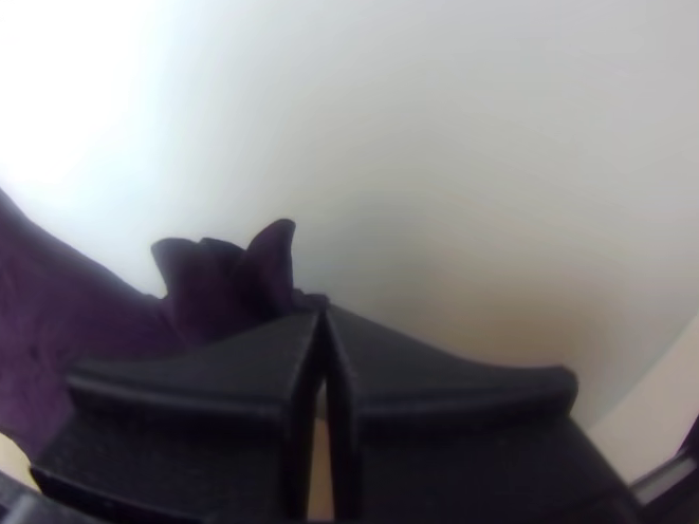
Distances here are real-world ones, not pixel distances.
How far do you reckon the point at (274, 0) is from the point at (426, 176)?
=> 298 mm
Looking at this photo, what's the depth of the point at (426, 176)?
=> 439 mm
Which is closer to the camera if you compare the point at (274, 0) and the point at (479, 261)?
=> the point at (274, 0)
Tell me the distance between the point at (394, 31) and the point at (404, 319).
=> 409 mm
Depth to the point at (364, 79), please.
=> 392 mm
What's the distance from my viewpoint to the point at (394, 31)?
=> 357 mm
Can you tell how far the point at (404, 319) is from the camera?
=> 559 mm
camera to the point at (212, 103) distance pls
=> 435 mm
